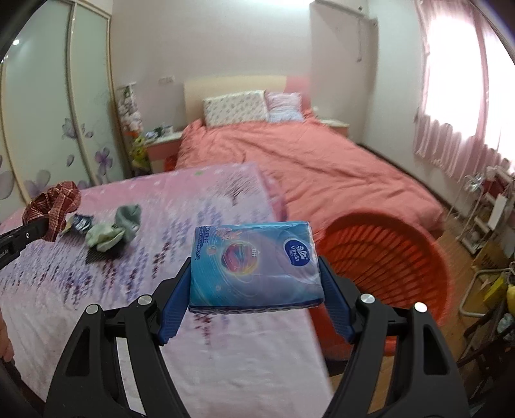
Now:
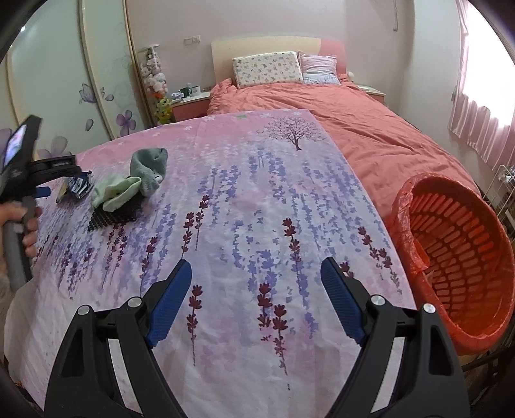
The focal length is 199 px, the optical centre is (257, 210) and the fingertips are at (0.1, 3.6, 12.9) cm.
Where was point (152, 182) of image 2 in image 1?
[132, 231]
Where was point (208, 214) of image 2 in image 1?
[168, 255]
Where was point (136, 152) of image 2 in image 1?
[119, 208]
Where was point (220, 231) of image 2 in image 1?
[175, 266]
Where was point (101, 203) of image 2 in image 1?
[95, 244]
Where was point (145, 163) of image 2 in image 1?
[126, 217]
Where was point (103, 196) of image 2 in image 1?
[96, 240]
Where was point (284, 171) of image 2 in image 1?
[220, 224]
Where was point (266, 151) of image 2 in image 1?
[211, 207]
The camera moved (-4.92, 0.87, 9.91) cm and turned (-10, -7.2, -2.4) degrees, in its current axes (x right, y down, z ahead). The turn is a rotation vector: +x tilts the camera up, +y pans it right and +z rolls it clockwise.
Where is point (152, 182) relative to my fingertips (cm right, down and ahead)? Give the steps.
In image 1: (132, 231)
Lens distortion: too large to triangulate
Depth ≈ 18.8 cm
Right of the camera ≈ -11.0 cm
Down from the camera ≈ -3.0 cm
Offset = (right, down, depth) − fingertips = (-11.0, -3.0, 18.8) − (0.1, 3.6, 12.9) = (-11.1, -6.6, 5.9) cm
Between the fingers? no
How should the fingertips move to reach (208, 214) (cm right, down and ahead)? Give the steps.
In image 1: (168, 255)
Lens distortion: too large to triangulate
Depth ≈ 18.7 cm
Right of the camera = (x − centre x) × depth ÷ focal length = (208 − 257) × 18.7 ÷ 199 = -4.6 cm
Down from the camera = (y − centre y) × depth ÷ focal length = (214 − 210) × 18.7 ÷ 199 = 0.4 cm
Offset = (right, down, depth) − fingertips = (-4.6, 0.4, 18.7) − (0.1, 3.6, 12.9) = (-4.7, -3.2, 5.8) cm
Between the fingers? no
